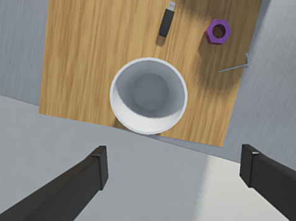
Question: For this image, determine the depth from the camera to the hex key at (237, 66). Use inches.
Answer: 11.3

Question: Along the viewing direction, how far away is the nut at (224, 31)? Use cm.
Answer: 27.3

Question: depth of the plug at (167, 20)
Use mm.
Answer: 273

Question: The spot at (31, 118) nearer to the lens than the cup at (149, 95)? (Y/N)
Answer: N

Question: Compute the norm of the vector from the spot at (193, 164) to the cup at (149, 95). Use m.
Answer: 0.938

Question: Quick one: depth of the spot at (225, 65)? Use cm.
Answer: 29.2

